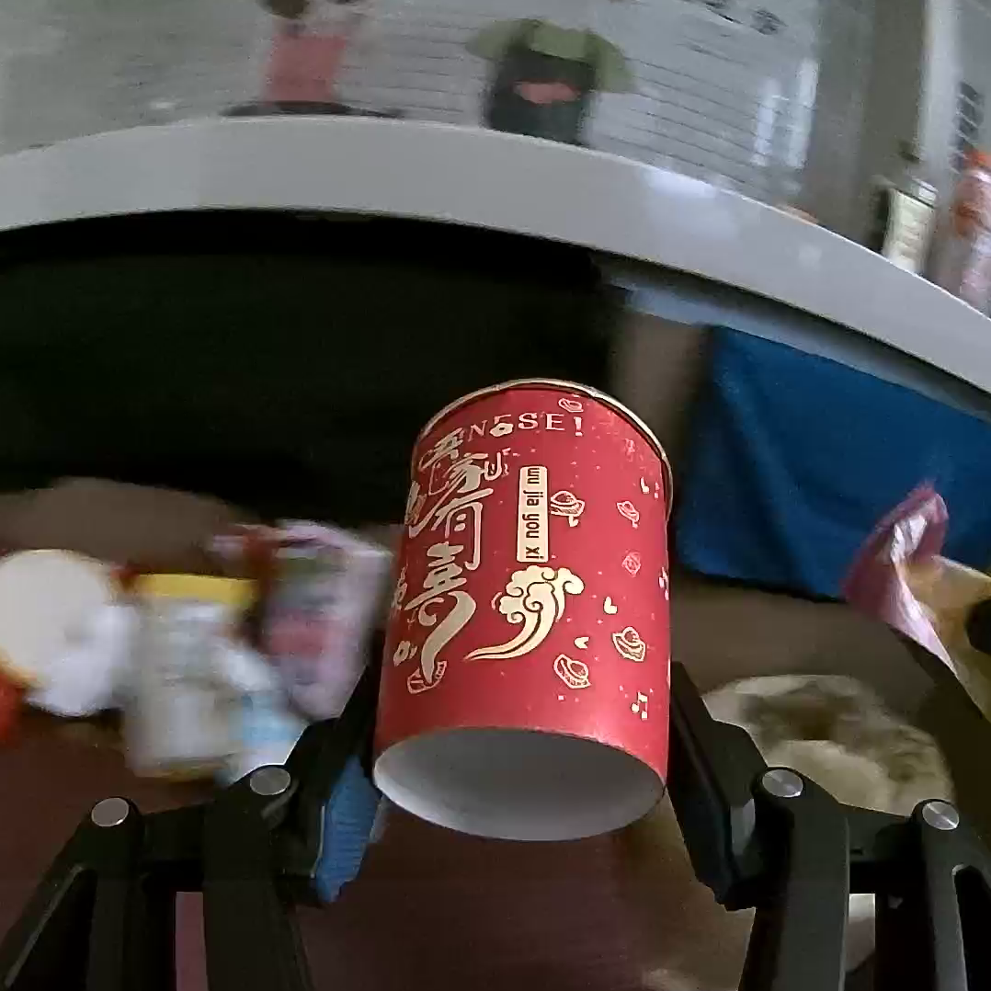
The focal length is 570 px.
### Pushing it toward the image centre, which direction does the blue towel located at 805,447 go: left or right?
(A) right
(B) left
(B)

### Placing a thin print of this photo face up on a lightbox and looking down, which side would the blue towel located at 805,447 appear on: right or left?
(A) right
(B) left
(A)

